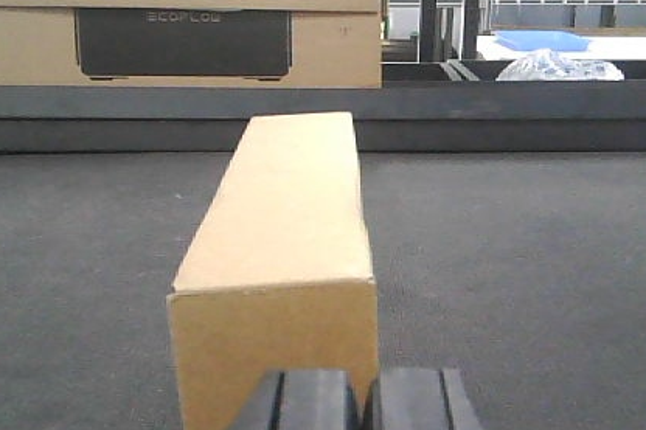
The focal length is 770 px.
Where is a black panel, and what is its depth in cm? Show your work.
Location: (171, 17)
Edges: (76, 43), (288, 43)
Size in the image = 288 - 76 = 212 px
Real size ≈ 24.4 cm
Distance from the camera = focal length × real size / size in the image = 770 × 24.4 / 212 = 88.6 cm
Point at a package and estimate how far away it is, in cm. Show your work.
Location: (275, 281)
Edges: (168, 298), (371, 272)
Size in the image = √((371 - 168)² + (298 - 272)²) = 205 px
Real size ≈ 5.2 cm
Distance from the camera = focal length × real size / size in the image = 770 × 5.2 / 205 = 19.5 cm
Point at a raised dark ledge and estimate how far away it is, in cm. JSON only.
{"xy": [612, 117], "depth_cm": 93.8}
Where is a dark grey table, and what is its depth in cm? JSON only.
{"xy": [645, 329], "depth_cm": 50.6}
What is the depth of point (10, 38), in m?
0.882
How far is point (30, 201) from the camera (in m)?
0.743
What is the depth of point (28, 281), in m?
0.563
